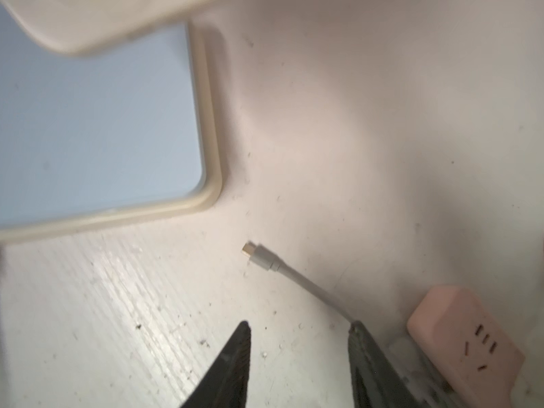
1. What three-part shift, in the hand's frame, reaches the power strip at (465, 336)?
Your fingertips get to the power strip at (465, 336) if you move the hand 10.5 centimeters right, 4.7 centimeters down and 3.2 centimeters forward.
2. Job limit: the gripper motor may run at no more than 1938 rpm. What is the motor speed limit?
The gripper motor is limited to 1938 rpm.
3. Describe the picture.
Black gripper fingers reach toward a grey cable with a small plug on a scuffed white surface, with a pink block with outlet slots at right and a pale blue panel with a cream border at upper left.
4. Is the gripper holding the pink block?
No, it isn't.
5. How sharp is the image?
The image looks somewhat soft and slightly hazy.
